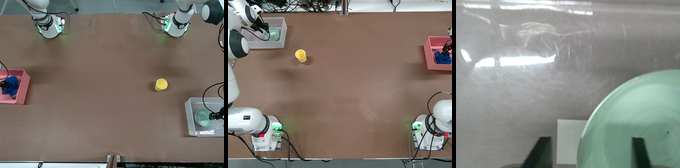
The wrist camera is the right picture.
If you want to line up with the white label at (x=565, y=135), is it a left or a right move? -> left
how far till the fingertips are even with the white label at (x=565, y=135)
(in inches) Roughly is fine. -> 2
